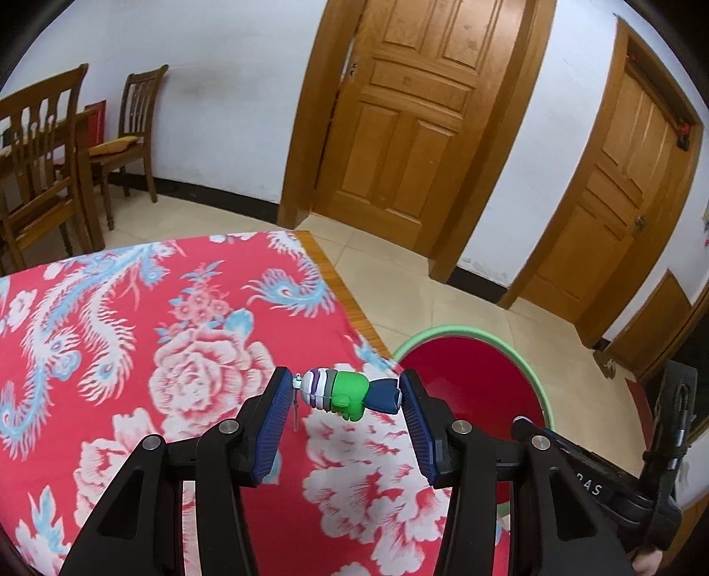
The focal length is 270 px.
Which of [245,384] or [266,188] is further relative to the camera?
[266,188]

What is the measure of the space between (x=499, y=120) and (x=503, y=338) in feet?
3.502

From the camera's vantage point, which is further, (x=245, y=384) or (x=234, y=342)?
(x=234, y=342)

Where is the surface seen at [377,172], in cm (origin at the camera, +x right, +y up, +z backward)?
(16.0, 72.5, -139.2)

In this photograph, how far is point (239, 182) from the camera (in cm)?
135.0

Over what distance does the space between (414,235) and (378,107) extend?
2.518 ft

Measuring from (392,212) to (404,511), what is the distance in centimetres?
152.1

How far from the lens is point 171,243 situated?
0.994 feet

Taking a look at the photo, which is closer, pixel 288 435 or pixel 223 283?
pixel 288 435

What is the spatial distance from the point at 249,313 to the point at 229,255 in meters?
0.104

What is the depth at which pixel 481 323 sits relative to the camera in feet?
4.181

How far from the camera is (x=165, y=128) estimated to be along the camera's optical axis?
1.145 metres

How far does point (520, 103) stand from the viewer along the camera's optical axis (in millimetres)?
767

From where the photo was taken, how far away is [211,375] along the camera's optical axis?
0.651 ft

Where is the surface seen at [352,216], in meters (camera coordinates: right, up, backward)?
(0.022, 0.519, -1.589)

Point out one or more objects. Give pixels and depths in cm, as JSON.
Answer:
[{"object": "floral tablecloth", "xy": [133, 355], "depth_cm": 18.4}, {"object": "basin", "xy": [465, 330], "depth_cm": 34.2}]

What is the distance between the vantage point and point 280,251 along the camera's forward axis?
1.134 feet

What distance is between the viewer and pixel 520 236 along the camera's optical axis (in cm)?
115.9
